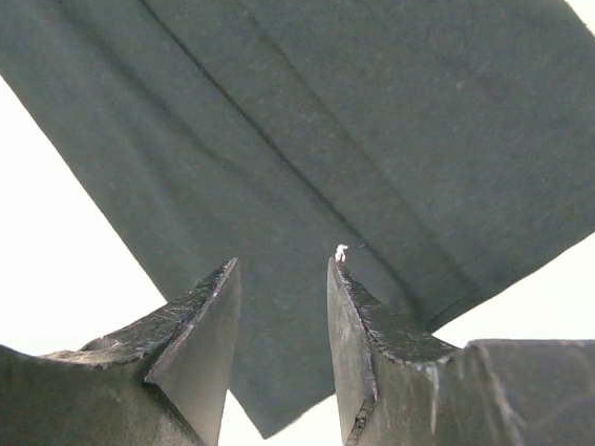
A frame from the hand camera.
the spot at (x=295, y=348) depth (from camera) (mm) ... 258
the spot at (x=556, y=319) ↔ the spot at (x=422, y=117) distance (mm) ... 130
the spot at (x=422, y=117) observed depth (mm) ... 223
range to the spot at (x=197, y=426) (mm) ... 88
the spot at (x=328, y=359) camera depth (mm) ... 253
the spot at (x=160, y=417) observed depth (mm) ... 66
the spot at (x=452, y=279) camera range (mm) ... 229
